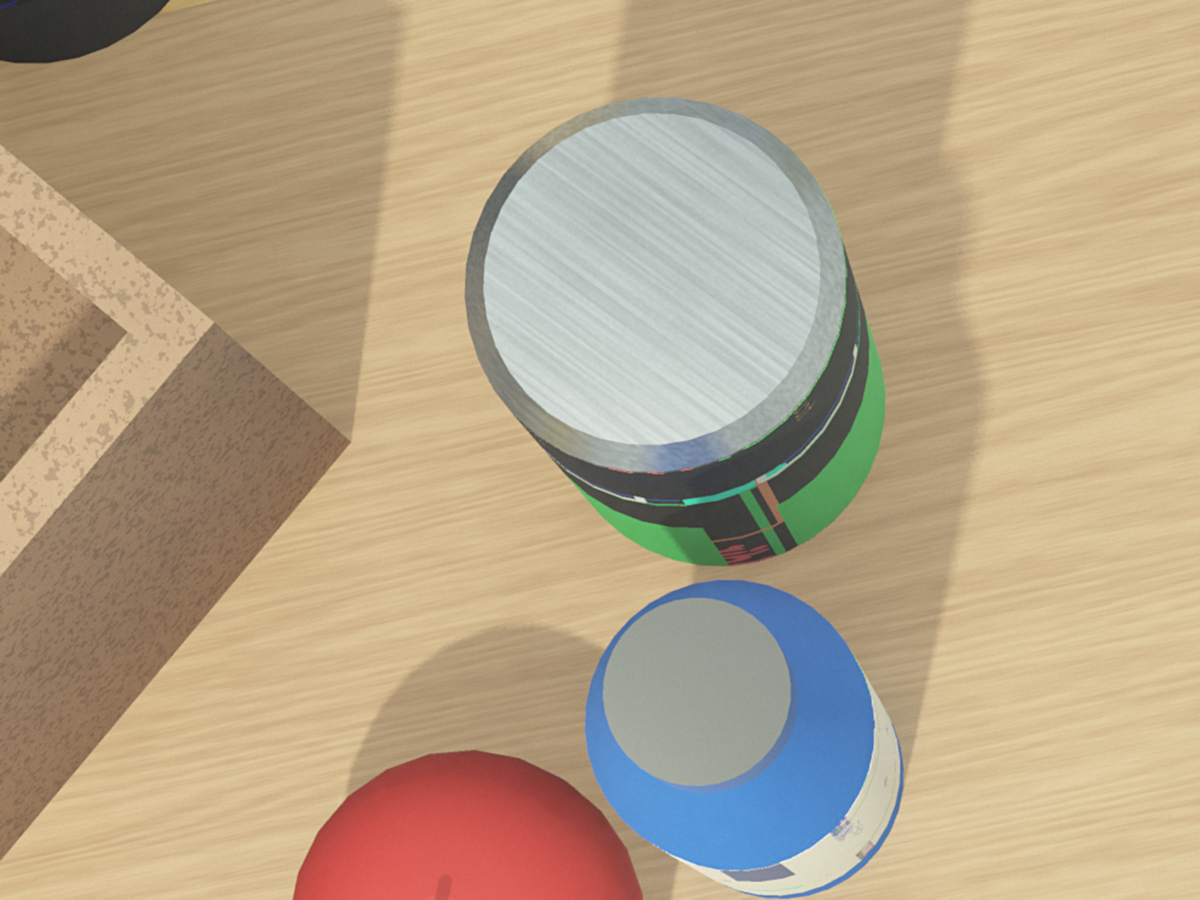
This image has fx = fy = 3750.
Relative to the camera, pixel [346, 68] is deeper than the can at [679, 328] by 0.145 metres.
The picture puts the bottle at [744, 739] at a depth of 0.592 metres.
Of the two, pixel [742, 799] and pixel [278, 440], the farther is pixel [278, 440].
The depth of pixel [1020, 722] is 0.740 metres.
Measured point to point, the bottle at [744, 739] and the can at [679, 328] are 0.081 metres apart.
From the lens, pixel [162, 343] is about 0.651 metres away.
